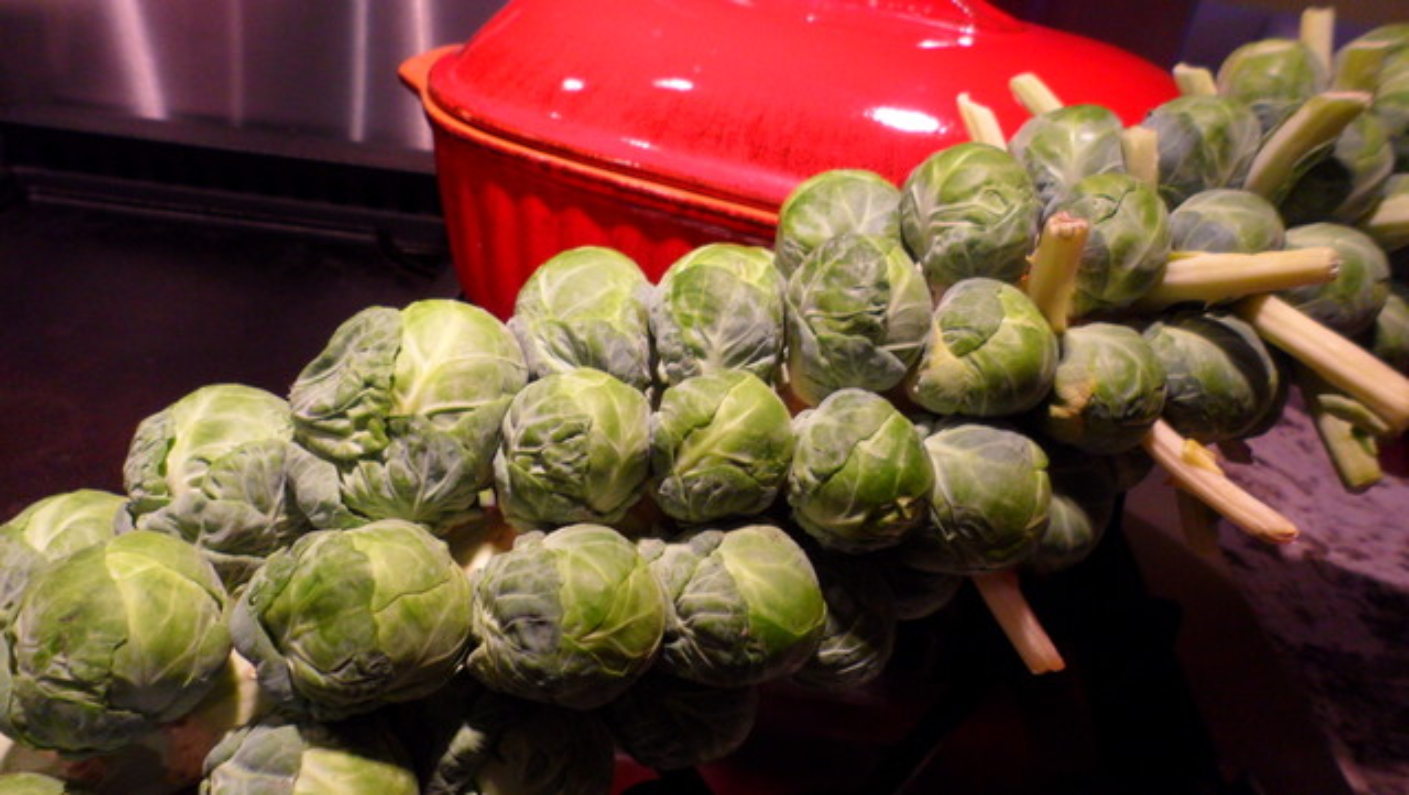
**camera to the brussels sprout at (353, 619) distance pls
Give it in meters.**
It's roughly 0.205 m from the lens.

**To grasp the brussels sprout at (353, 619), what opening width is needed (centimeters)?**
Around 4.0 cm across.

